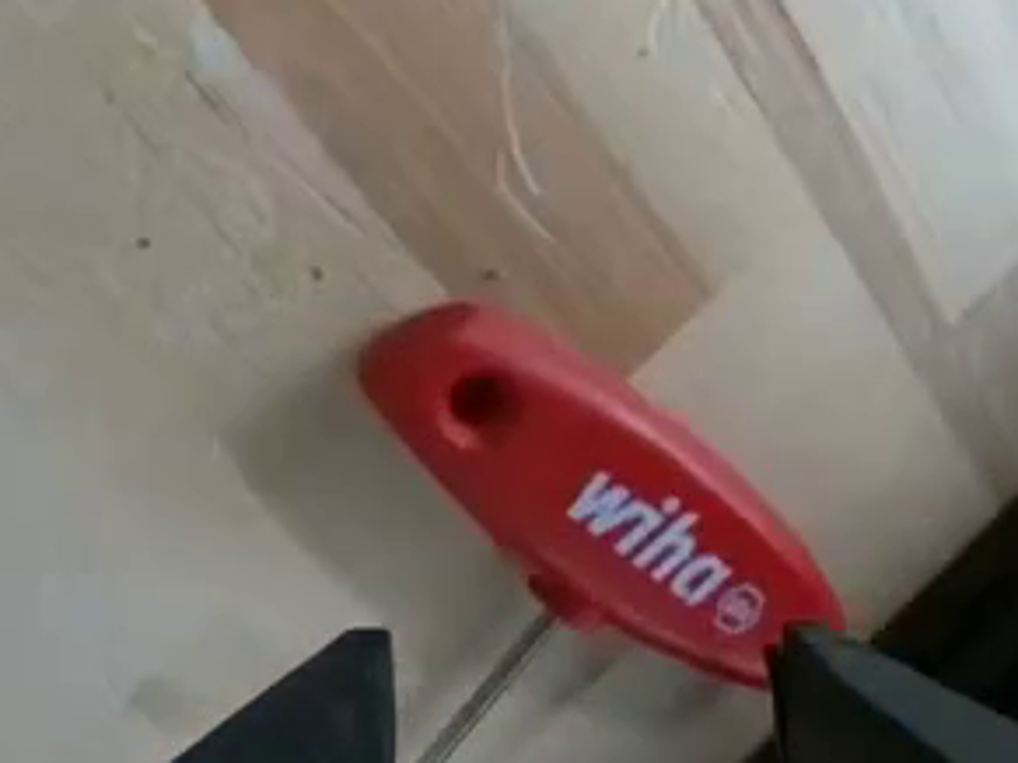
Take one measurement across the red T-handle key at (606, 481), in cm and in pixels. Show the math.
Physical span ≈ 2.4 cm
Edge pixels: (522, 567), (670, 418)
Apparent span = √((670 − 522)² + (567 − 418)²) = 210 px
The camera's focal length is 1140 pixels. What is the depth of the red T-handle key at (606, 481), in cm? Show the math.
Depth = focal length × physical span / apparent span = 1140 × 2.4 / 210 = 13.0 cm
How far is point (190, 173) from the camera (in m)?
0.114
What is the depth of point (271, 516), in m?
0.130
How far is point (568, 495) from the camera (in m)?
0.127
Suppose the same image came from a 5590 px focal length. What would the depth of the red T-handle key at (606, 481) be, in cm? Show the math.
Depth = focal length × physical span / apparent span = 5590 × 2.4 / 210 = 63.9 cm
